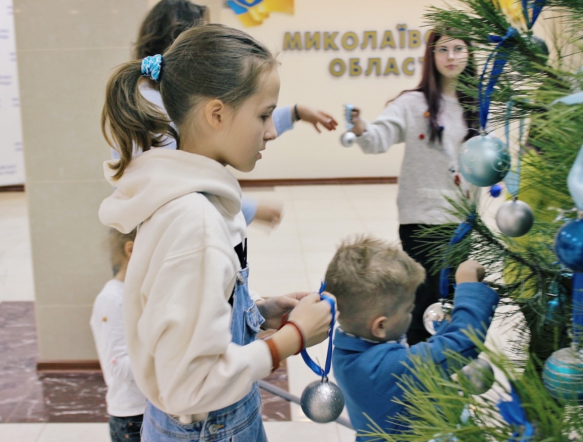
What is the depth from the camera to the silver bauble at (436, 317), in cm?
93.3
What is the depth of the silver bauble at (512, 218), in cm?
69.7
